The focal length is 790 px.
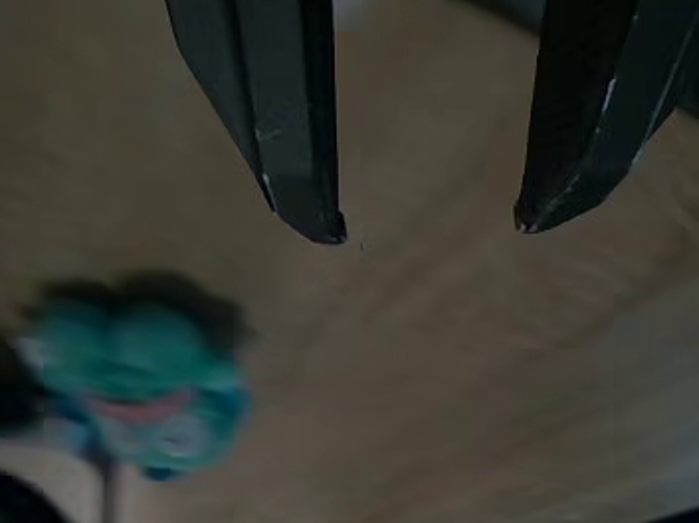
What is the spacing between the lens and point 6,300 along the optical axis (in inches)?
10.89

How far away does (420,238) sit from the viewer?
264 millimetres

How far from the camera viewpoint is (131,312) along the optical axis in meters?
0.282

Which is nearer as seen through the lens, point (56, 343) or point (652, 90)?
point (652, 90)

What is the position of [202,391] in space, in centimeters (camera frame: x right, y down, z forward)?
(-5.8, 5.2, 31.1)

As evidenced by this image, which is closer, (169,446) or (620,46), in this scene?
(620,46)

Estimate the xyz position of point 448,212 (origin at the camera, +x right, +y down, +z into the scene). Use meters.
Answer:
(0.031, -0.015, 0.252)

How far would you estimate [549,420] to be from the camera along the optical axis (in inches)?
17.06

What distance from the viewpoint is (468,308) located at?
1.017 feet

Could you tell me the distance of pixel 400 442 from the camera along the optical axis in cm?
44.8

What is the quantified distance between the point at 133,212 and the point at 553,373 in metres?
0.218

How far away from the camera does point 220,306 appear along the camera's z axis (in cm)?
29.2

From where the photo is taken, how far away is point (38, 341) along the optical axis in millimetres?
283

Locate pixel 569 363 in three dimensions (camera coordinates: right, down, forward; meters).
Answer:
(0.102, 0.048, 0.363)

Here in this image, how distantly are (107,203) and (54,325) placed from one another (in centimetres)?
6.4

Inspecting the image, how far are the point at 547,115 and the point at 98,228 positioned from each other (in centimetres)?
18.7

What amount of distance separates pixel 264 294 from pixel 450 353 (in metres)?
0.098

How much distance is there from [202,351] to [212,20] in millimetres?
238

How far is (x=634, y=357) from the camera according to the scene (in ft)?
1.181
